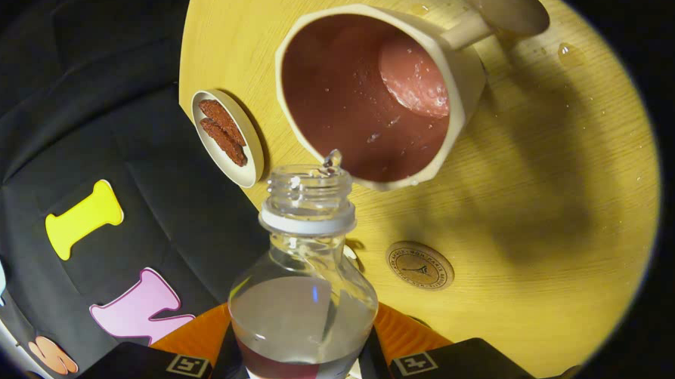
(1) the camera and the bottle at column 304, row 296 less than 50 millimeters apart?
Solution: Nope
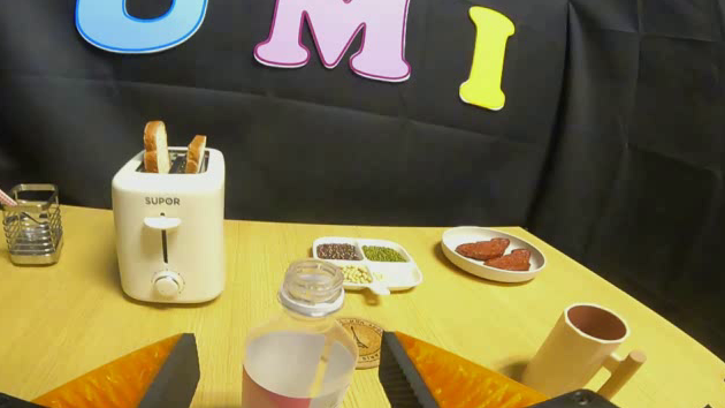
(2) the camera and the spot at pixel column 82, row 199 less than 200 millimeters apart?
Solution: Nope
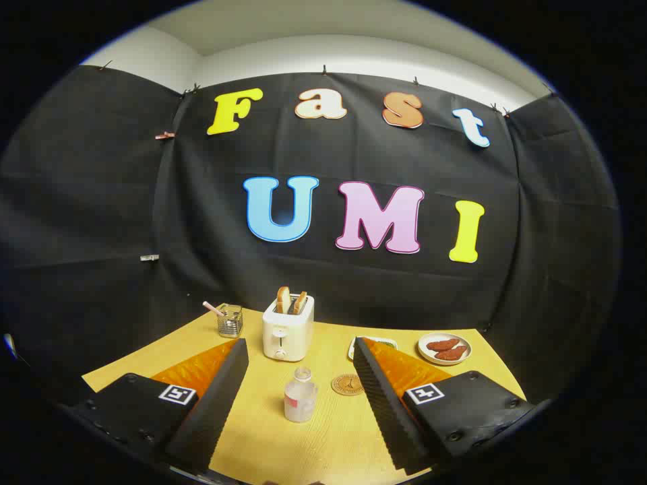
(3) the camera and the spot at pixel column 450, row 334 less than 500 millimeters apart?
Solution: Nope
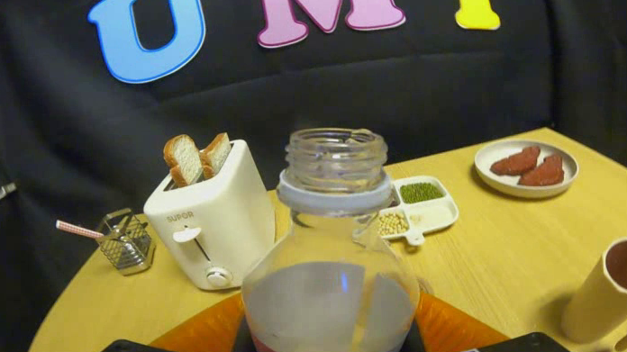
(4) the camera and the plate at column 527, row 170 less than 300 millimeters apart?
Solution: Nope
